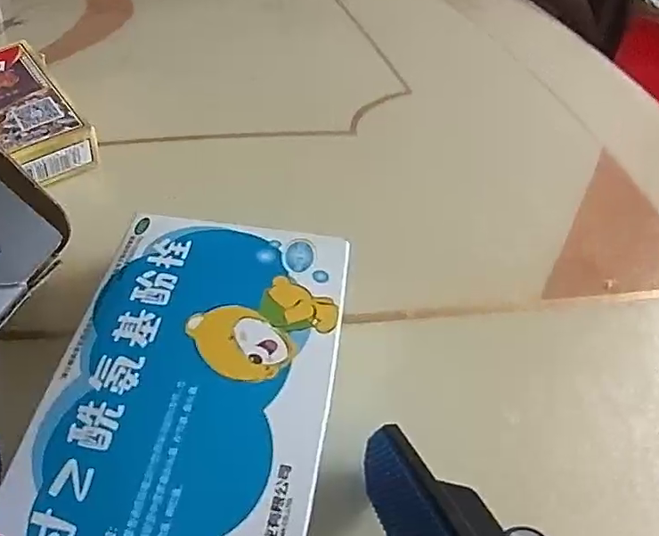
Work out how much farther the surface at [487, 401] lies from the camera than the surface at [75, 352] does.
about 3 cm
Would the surface at [10, 276] be more than 6 cm from the camera in this shot? Return a boolean.
true
What's the camera's distance to the surface at [549, 158]?
about 24 cm
I'm trying to figure out if the surface at [589, 186] or the surface at [121, 293] is closer to the camera. Which?
the surface at [121, 293]
what is distance of the surface at [149, 321] to the camera
about 12 cm
What's the straight distance from the surface at [121, 293] over to the surface at [549, 158]?
about 20 cm
